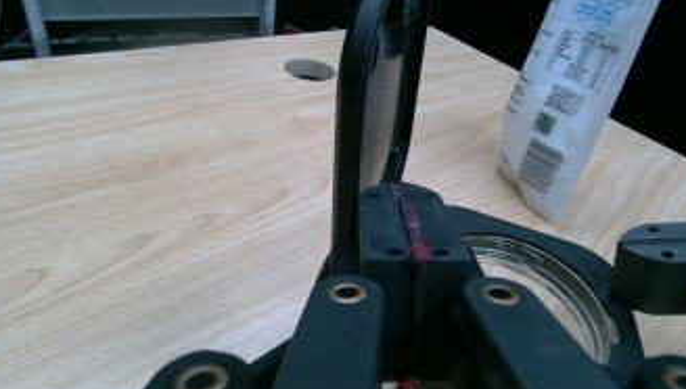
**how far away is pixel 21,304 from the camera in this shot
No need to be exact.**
The depth is 0.20 metres.

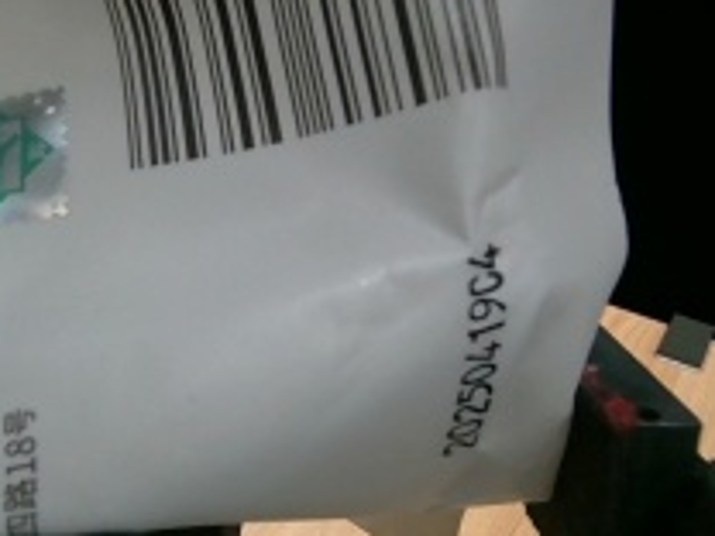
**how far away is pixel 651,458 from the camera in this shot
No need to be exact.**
The depth is 0.07 metres.

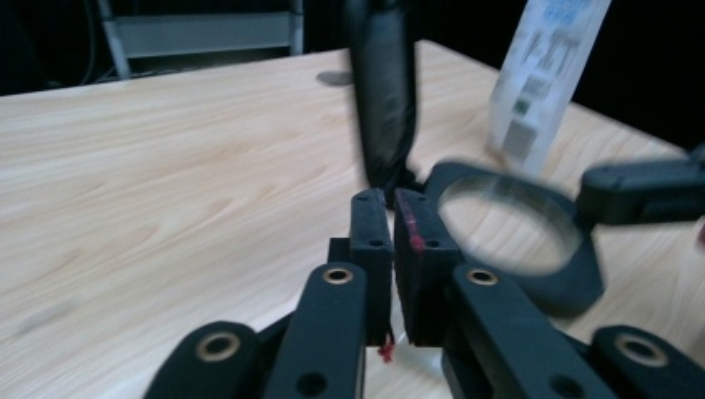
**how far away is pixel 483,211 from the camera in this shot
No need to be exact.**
The depth is 0.28 metres.

